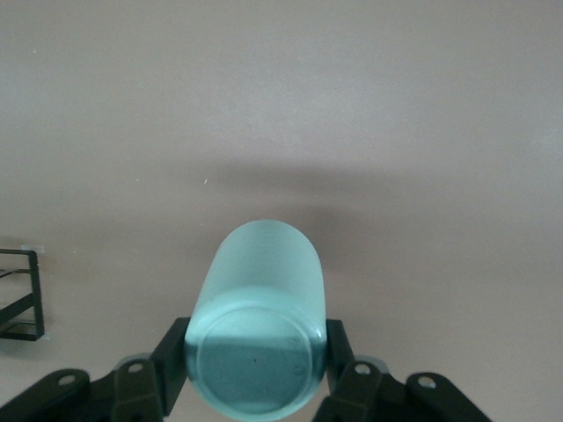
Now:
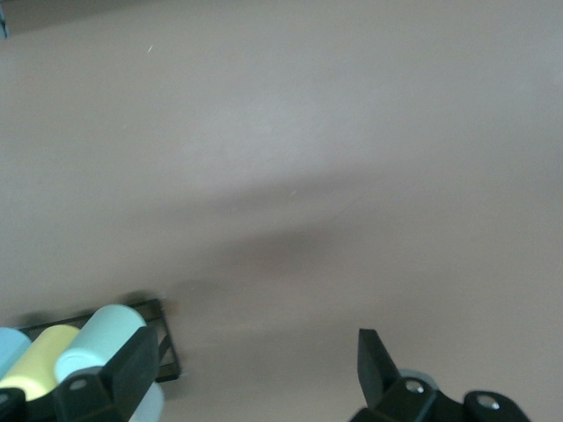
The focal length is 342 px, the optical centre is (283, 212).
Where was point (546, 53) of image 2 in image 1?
[530, 107]
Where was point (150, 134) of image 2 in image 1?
[63, 70]
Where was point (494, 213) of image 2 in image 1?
[422, 267]
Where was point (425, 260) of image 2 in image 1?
[332, 295]
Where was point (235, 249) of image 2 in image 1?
[129, 223]
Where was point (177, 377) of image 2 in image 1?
[35, 339]
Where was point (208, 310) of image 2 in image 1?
[86, 279]
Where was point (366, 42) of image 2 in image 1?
[330, 34]
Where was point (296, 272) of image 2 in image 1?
[188, 266]
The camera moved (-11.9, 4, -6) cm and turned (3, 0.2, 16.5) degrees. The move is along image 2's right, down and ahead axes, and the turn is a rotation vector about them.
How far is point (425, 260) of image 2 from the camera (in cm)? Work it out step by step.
Match in image 1: (332, 295)
Lens distortion: small
Corrected for the turn = (332, 295) rotated by (-3, -0.2, -16.5) degrees = (356, 296)
Parallax in x = 356 - 425 = -69 px
Pixels from centre = 356 - 283 = 73 px
Depth = (focal length · move right - pixels from centre · move ahead) / parallax = (342 · (-11.9) - 73 · (-6)) / (-69) = (-4069.8 - (-438)) / (-69) = -3631.8 / (-69) = 52.6 cm
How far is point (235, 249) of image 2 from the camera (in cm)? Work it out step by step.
Match in image 1: (129, 223)
Lens distortion: small
Corrected for the turn = (129, 223) rotated by (-3, -0.2, -16.5) degrees = (139, 285)
Parallax in x = 139 - 235 = -96 px
Pixels from centre = 139 - 283 = -144 px
Depth = (focal length · move right - pixels from centre · move ahead) / parallax = (342 · (-11.9) - (-144) · (-6)) / (-96) = (-4069.8 - 864) / (-96) = -4933.8 / (-96) = 51.4 cm
